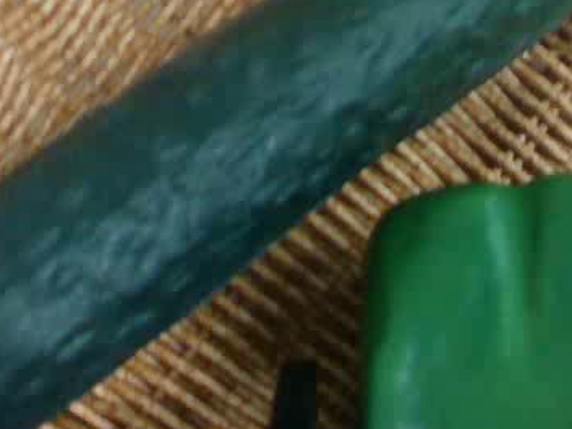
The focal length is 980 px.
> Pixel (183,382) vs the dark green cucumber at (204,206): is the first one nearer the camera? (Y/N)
N
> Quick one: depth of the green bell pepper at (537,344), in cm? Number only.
15.7
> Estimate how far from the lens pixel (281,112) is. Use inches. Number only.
6.4
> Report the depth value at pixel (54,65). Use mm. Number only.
205
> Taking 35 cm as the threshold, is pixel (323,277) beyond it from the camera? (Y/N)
N
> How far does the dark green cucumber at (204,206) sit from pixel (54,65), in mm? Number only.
66
